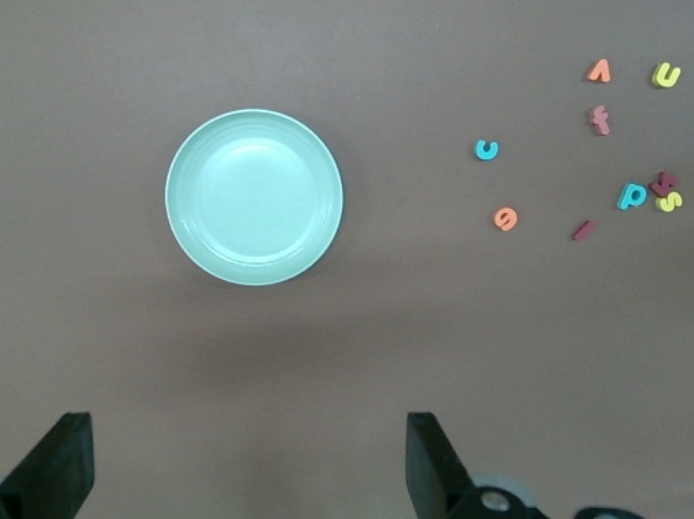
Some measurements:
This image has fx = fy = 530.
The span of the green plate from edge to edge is 199 mm.
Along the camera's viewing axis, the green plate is 609 mm out.
